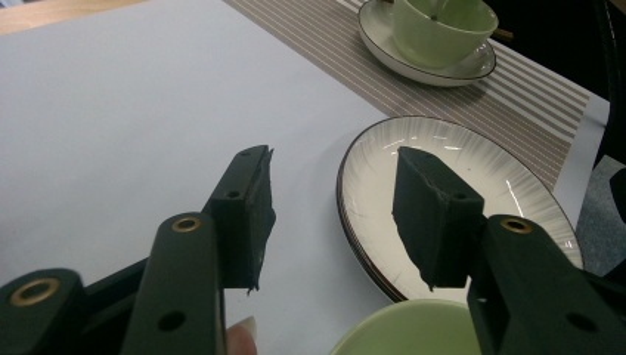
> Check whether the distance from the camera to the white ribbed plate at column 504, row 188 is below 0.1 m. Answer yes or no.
No
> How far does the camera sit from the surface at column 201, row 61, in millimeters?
~327 mm
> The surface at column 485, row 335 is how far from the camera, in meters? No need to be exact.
~0.07 m
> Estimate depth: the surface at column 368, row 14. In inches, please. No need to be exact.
~16 in
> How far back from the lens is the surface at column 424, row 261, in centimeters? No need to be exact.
~9 cm
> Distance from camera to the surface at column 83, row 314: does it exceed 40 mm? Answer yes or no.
Yes
